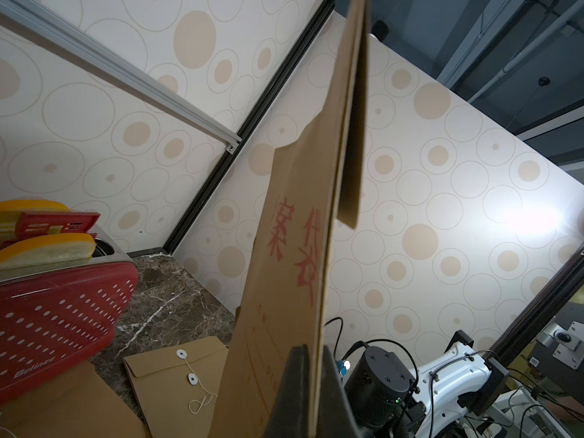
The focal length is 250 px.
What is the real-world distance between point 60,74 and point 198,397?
582mm

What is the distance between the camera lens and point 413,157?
0.74m

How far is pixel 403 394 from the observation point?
260 mm

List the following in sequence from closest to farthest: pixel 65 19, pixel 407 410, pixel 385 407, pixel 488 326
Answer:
pixel 385 407, pixel 407 410, pixel 65 19, pixel 488 326

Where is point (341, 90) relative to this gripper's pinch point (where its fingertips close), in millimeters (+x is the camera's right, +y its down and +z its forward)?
(12, -95, -5)

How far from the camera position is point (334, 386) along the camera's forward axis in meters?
0.07

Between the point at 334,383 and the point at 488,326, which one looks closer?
the point at 334,383

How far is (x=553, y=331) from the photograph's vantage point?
2.090 feet

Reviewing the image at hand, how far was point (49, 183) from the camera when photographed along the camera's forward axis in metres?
0.48

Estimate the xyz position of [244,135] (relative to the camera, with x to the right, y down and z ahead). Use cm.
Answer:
(-16.0, -26.7, 84.8)

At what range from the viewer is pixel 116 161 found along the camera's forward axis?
563 millimetres

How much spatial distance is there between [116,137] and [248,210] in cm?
42.3

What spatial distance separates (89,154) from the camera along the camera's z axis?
510 millimetres

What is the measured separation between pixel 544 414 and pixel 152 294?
3.675 ft

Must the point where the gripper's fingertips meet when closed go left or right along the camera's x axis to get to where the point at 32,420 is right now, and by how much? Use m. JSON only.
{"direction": "left", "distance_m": 0.355}

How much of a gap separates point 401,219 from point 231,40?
0.65 metres

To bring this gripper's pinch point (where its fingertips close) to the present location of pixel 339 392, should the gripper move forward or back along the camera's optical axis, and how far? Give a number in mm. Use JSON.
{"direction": "back", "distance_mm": 26}

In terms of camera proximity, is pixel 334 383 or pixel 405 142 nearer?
pixel 334 383

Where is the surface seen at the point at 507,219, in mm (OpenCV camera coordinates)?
(638, 1, 679)

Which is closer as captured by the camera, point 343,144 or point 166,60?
point 343,144

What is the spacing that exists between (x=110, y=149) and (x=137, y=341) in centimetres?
38.1

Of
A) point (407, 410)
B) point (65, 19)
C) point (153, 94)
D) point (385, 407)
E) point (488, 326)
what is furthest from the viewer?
point (488, 326)

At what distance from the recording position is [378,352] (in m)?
0.30

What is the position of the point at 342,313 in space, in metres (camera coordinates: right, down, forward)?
(0.168, 0.292, 0.799)

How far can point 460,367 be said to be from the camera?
0.39 m

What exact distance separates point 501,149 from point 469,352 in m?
0.58

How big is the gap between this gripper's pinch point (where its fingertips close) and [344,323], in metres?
0.77
